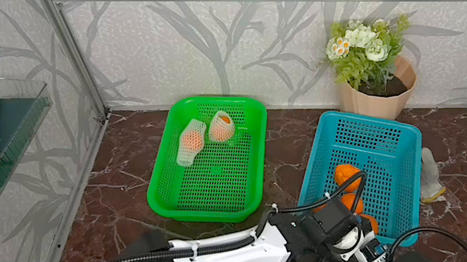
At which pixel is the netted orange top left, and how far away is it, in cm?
(192, 136), 106.9 cm
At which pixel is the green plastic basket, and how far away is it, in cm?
(226, 180), 105.4 cm
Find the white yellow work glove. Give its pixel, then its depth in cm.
(433, 189), 104.0 cm
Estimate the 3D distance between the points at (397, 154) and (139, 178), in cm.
69.6
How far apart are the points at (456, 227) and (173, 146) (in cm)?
74.6
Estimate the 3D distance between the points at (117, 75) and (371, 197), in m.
0.80
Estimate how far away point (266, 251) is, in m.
0.56
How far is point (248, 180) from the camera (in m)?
1.05
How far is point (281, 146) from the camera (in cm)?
114.7
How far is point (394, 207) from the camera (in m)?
1.00
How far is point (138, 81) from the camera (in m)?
1.19
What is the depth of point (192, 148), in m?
1.07
